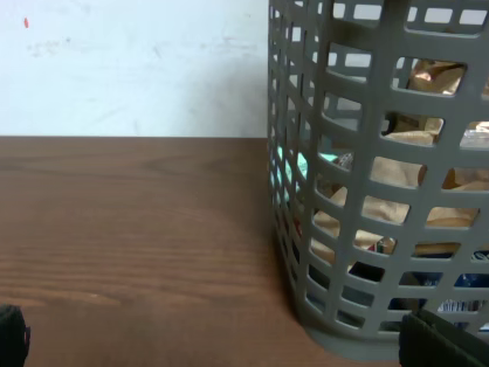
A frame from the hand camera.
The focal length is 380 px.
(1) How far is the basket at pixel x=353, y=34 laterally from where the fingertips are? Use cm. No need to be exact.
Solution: Right: 6 centimeters
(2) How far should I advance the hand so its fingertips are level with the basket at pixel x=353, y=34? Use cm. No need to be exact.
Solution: 10 centimeters
